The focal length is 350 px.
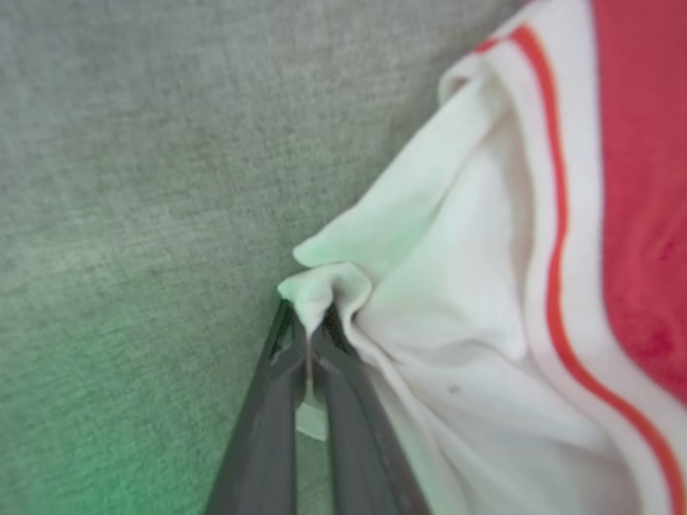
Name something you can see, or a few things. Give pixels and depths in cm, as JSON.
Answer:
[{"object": "white sleeve", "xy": [461, 286], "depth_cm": 9.2}]

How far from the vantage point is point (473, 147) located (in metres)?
0.088

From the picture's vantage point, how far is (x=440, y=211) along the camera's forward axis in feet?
0.304

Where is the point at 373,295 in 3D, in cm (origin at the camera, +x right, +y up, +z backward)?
(0.7, -1.0, -9.3)

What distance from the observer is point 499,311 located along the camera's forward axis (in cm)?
9.4

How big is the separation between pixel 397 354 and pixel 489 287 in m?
0.030

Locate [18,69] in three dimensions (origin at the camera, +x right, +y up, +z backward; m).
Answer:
(-0.060, 0.035, -0.057)

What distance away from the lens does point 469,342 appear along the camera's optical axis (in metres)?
0.096

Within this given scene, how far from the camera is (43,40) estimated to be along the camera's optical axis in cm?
5.7

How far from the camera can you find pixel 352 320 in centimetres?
9.3

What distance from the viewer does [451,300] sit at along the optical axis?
91mm

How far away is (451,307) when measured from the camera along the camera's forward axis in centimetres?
9.2
